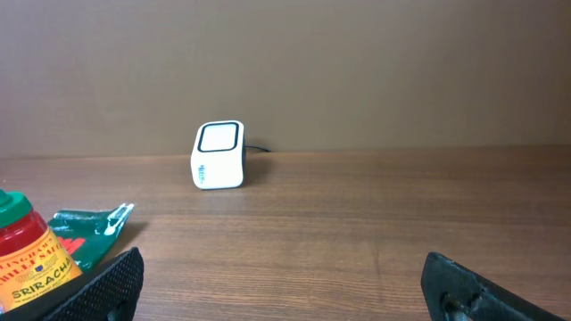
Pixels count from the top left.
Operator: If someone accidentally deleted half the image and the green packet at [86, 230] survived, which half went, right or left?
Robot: right
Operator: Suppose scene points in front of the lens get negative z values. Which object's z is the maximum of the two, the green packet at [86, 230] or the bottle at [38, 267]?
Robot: the bottle
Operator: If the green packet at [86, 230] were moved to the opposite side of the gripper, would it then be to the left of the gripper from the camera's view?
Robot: no
